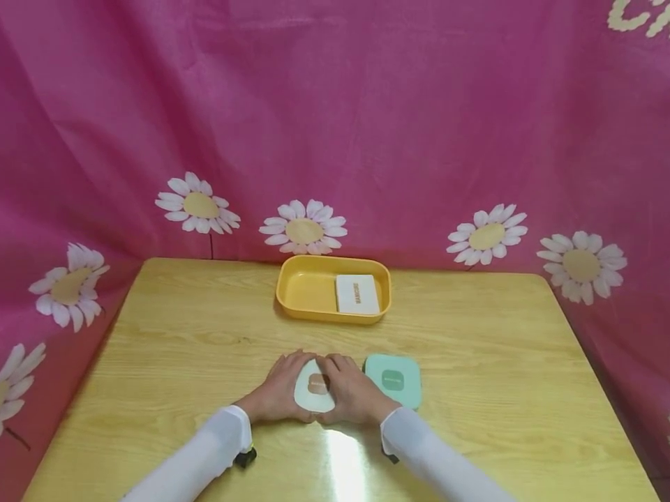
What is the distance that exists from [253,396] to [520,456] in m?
0.464

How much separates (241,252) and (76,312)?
0.383 metres

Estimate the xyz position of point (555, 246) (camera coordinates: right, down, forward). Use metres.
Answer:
(0.484, -0.012, 0.804)

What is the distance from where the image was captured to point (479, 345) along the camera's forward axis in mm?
752

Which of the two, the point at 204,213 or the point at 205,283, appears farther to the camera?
the point at 205,283

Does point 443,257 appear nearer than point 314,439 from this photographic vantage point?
No

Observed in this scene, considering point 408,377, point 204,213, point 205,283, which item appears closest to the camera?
point 408,377

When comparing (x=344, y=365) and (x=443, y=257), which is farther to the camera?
(x=443, y=257)

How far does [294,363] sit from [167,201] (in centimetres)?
42.7

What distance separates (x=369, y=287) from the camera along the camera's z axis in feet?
2.611

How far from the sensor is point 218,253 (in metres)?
0.848

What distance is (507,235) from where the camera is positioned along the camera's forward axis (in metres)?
0.797

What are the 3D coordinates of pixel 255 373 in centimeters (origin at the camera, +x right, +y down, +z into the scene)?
(-15.5, 26.5, 66.9)

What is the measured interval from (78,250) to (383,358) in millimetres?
564

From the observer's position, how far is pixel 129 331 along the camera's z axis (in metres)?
0.708

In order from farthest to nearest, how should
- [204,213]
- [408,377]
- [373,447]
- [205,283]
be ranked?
[205,283] > [204,213] > [408,377] > [373,447]

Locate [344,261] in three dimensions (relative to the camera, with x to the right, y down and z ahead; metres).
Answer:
(0.020, 0.027, 0.787)

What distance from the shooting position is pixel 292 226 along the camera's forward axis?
0.724 m

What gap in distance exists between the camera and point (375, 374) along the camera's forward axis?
66.1 cm

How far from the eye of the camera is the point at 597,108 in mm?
544

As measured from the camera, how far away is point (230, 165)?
23.14 inches

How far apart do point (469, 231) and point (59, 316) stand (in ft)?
2.444

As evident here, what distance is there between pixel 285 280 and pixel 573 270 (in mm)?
632
